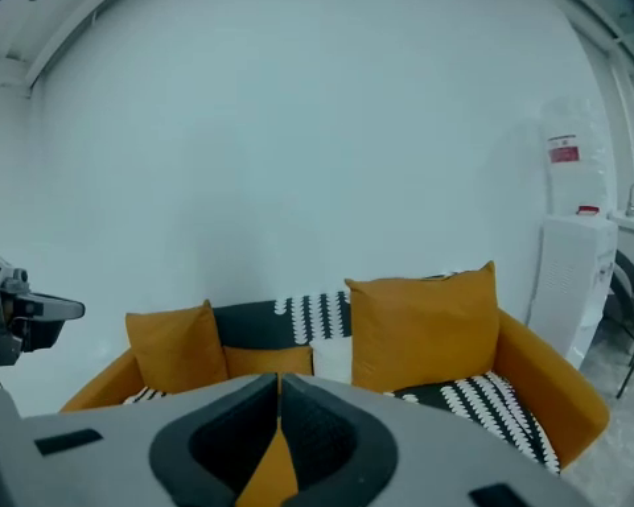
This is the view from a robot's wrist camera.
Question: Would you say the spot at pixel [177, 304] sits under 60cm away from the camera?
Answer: No

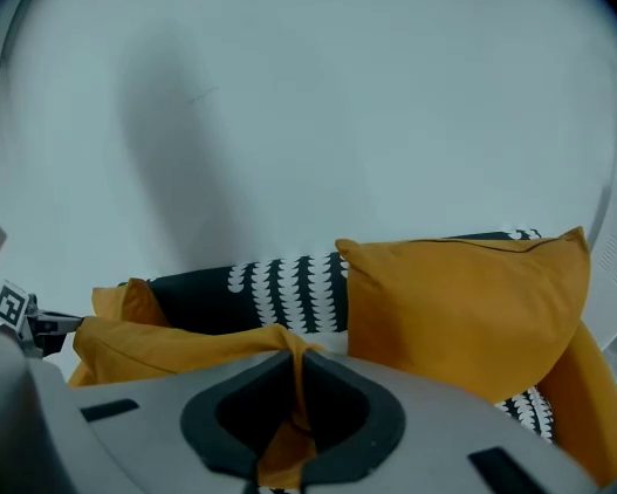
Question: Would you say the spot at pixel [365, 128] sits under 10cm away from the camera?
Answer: No

